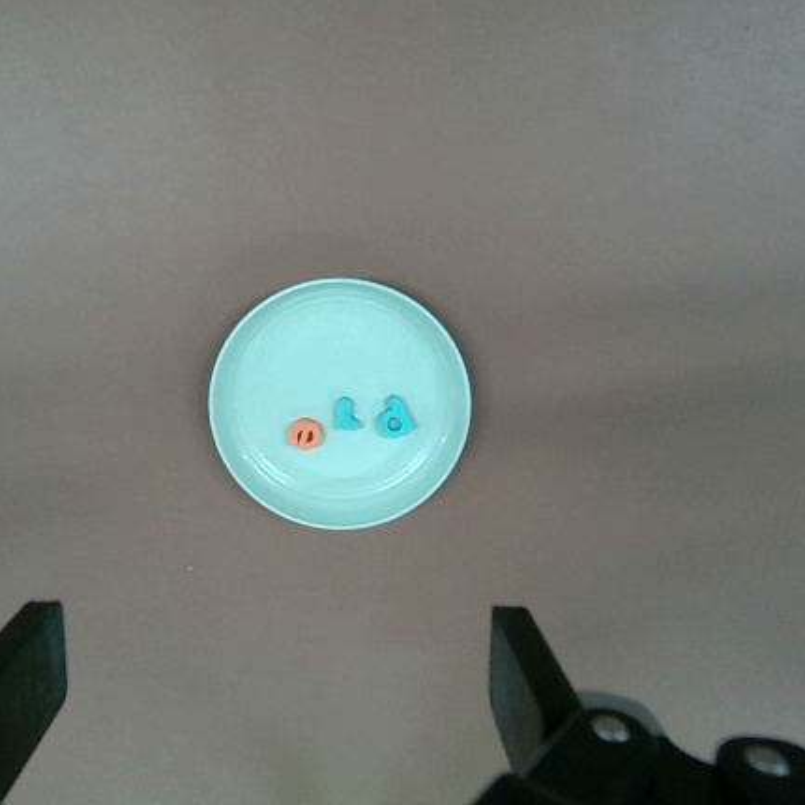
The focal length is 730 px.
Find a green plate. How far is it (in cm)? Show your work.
Position in the image: (339, 321)
Edges: (208, 405), (470, 405)
Apparent size = 470 - 208 = 262 px
Real size ~ 20.0 cm
Depth = focal length * real size / apparent size = 730 * 20.0 / 262 = 55.7 cm
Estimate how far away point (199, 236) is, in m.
0.548
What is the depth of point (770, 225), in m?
0.531
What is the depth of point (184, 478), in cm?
59.5
